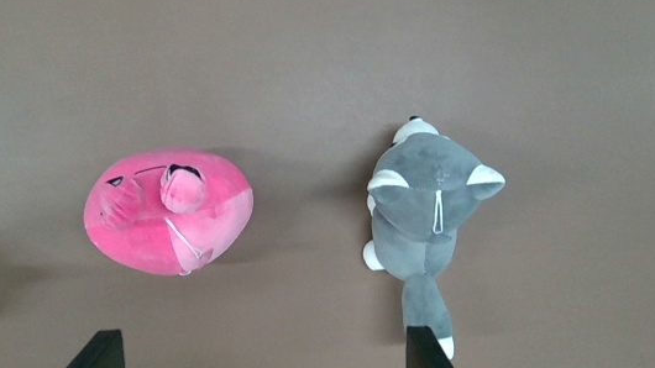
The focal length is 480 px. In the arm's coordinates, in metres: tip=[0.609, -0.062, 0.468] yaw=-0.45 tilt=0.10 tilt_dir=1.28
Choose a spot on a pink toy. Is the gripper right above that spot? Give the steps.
Pink toy: pixel (166, 210)
Where the gripper would land: (291, 200)
Offset right in the image ≈ -0.122 m
Offset up in the image ≈ 0.007 m (as if seen from straight overhead; perspective puts the point's pixel below the landing spot)
Image right, in the arm's axes = (cos(yaw), sin(yaw)) = (cos(-0.45), sin(-0.45)) = (0.900, -0.435)
Image up, in the arm's axes = (-sin(yaw), cos(yaw)) = (0.435, 0.900)
Move = offset right · image right + offset up · image up = -0.122 · (0.900, -0.435) + 0.007 · (0.435, 0.900) = (-0.107, 0.059) m
New position = tip + move = (0.609, -0.062) + (-0.107, 0.059) = (0.502, -0.003) m
Distance to move = √((-0.107)² + 0.059²) = 0.122 m
Lined up (within 0.02 m)? 0.122 ≥ 0.02, so no
